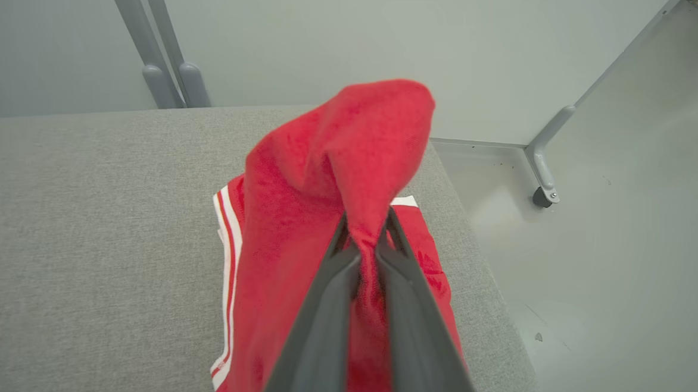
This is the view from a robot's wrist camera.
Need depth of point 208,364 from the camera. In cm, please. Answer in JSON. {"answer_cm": 23.4}
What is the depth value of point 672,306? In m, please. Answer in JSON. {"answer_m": 0.645}
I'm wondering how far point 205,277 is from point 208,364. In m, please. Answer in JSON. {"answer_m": 0.070}
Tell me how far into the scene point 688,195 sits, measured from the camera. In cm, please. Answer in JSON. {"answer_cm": 85.3}
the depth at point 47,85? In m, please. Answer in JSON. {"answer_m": 0.577}
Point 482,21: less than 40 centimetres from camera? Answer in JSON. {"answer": false}
